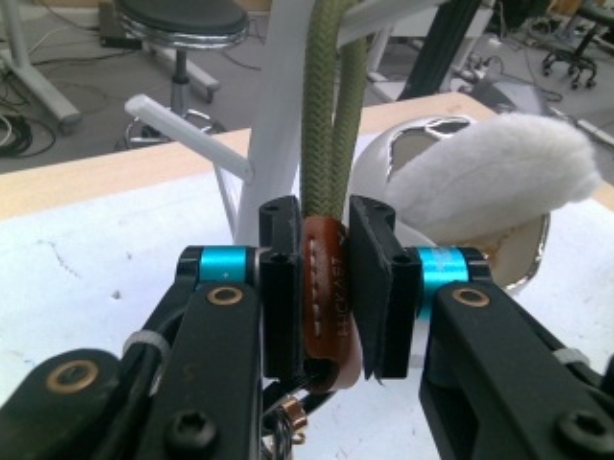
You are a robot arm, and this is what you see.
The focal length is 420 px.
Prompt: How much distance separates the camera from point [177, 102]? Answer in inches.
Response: 46.0 inches

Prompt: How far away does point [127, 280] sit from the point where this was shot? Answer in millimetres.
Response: 265 millimetres

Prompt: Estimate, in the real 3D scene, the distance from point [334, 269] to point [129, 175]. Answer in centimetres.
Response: 29.4 centimetres

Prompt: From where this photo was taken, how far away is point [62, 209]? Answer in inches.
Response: 11.4 inches

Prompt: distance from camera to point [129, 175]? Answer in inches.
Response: 13.6 inches

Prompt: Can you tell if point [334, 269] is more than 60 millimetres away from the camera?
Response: yes

